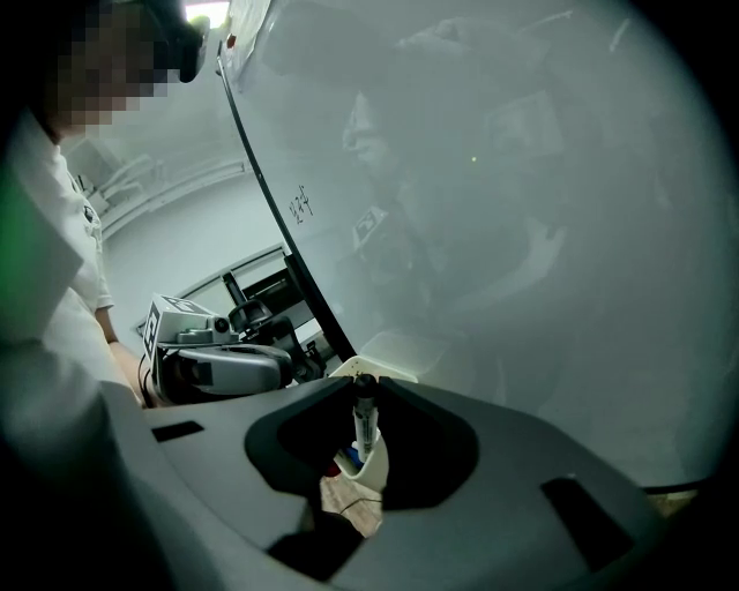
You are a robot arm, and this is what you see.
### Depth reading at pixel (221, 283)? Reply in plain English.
Around 173.0 centimetres.

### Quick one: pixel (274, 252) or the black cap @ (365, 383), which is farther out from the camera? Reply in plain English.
The farther one is pixel (274, 252).

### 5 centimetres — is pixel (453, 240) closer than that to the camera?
No

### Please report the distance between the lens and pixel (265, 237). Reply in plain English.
Pixel (265, 237) sits about 199.1 centimetres away.

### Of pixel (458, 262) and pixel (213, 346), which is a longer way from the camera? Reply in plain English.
I think pixel (213, 346).

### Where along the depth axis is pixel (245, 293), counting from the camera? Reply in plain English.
191.8 centimetres from the camera.

